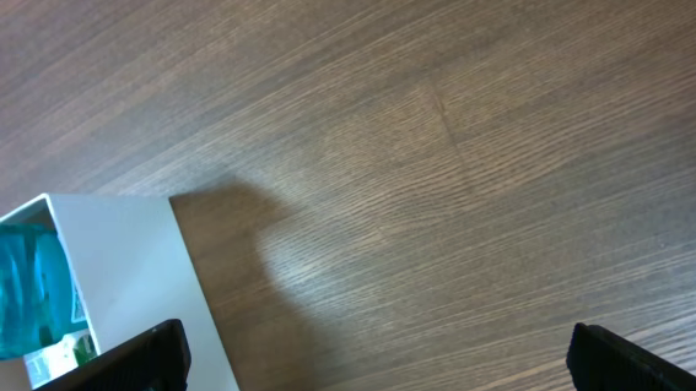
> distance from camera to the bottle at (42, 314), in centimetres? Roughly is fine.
The z-distance from the camera to the bottle at (42, 314) is 23 centimetres.
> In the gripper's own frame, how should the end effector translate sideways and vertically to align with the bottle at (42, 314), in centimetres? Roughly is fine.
The alignment correction needed for the bottle at (42, 314) in the gripper's frame is 20 centimetres to the left and 9 centimetres down.
